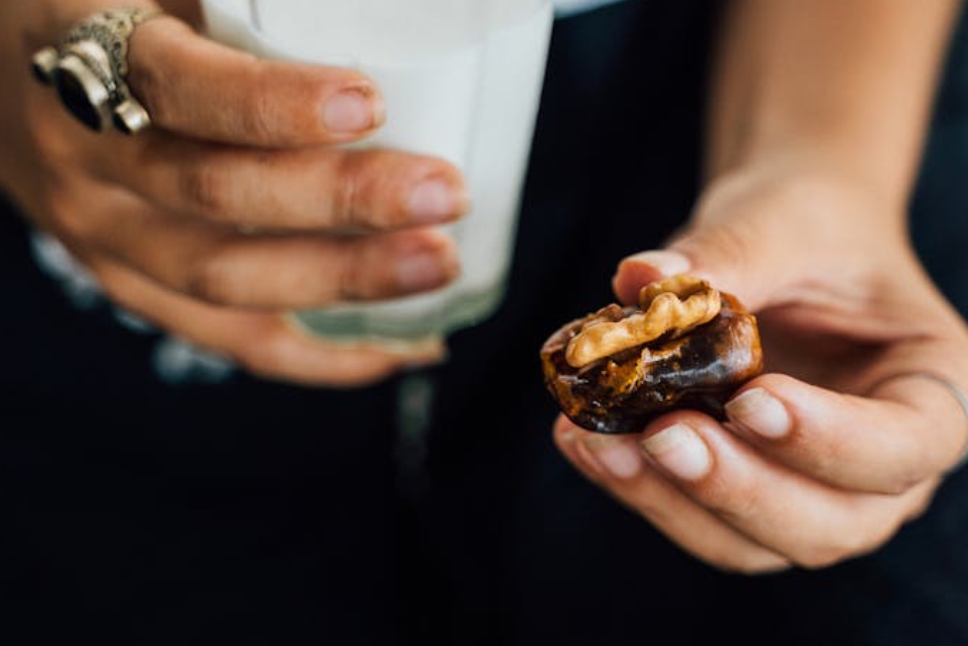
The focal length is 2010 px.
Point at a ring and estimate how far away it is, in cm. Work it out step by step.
Position in the image: (96, 69)
Endpoints: (93, 131), (99, 10)
Span in pixels = √((99 − 93)² + (131 − 10)²) = 121 px
Actual span ≈ 2.4 cm
Distance from the camera = focal length × actual span ÷ span in pixels = 2010 × 2.4 ÷ 121 = 39.9 cm
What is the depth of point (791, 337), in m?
0.43
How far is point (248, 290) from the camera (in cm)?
43.3
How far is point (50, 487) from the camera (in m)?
0.55
